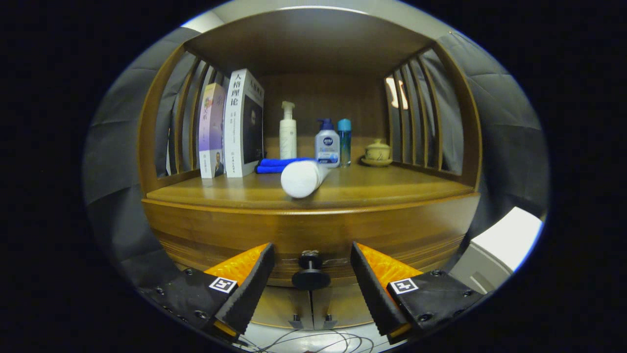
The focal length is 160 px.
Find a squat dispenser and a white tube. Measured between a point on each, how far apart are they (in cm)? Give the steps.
Squat dispenser: at (327, 149), depth ≈ 38.1 cm
White tube: at (303, 179), depth ≈ 15.0 cm
Gap in the image plane ≈ 9.7 cm
Depth gap = 38.1 − 15.0 = 23.1 cm
Distance = √(gap in the image plane² + depth gap²) = √(9.7² + 23.1²) = 25.1 cm
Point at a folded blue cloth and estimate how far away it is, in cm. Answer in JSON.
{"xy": [276, 163], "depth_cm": 32.7}
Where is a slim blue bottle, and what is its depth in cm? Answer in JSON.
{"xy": [345, 141], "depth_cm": 40.5}
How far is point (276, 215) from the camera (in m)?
0.147
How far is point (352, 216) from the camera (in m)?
0.152
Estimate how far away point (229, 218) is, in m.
0.146
